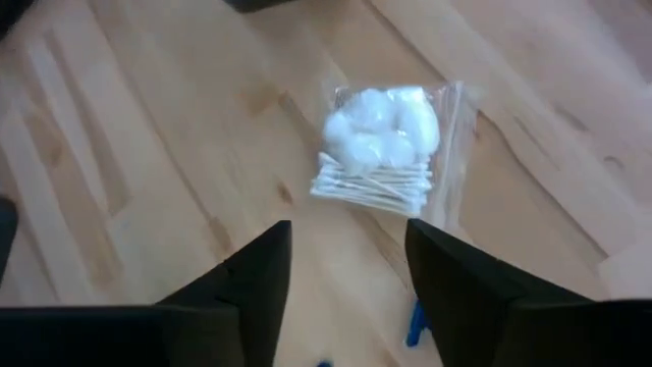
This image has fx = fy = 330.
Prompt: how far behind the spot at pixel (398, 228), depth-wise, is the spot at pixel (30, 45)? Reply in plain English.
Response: By about 14.7 cm.

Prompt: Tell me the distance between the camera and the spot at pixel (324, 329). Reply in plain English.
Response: Roughly 24.2 cm from the viewpoint.

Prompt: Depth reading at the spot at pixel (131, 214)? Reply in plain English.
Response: The camera is 30.8 cm from the spot at pixel (131, 214).

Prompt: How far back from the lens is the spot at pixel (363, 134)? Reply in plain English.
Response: Its depth is about 22.2 cm.

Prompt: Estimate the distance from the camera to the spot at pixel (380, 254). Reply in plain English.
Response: Roughly 23.4 cm.

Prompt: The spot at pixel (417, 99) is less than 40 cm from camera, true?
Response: yes

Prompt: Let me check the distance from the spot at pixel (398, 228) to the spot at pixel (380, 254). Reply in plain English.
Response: ~2.2 cm

